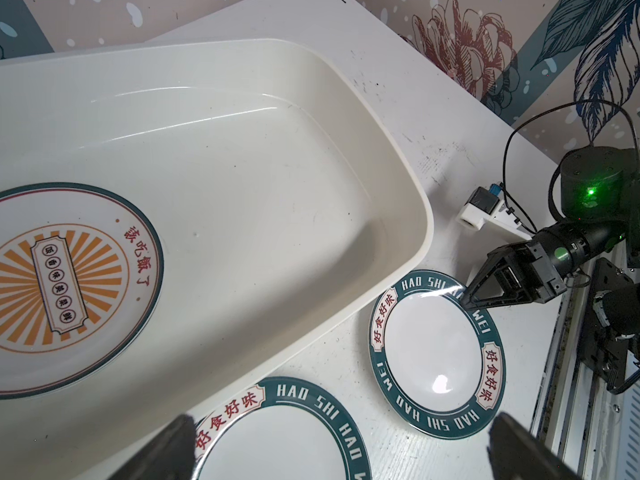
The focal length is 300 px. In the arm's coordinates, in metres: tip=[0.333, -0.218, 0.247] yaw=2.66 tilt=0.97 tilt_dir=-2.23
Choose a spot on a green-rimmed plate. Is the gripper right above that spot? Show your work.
Green-rimmed plate: pixel (438, 358)
Spot straight below the gripper: (277, 425)
Gap right in the image ≈ 0.186 m
Gap up in the image ≈ 0.066 m
Image right, in the arm's axes = (cos(yaw), sin(yaw)) = (cos(2.66), sin(2.66)) = (-0.886, 0.463)
Image up, in the arm's axes = (-sin(yaw), cos(yaw)) = (-0.463, -0.886)
Move = gap right × image right + gap up × image up = 0.186 × (-0.886, 0.463) + 0.066 × (-0.463, -0.886) = (-0.195, 0.028) m
Target = tip + move = (0.333, -0.218) + (-0.195, 0.028) = (0.138, -0.190) m
Distance to move = √((-0.195)² + 0.028²) = 0.197 m
Lined up (within 0.02 m)? 0.197 ≥ 0.02, so no
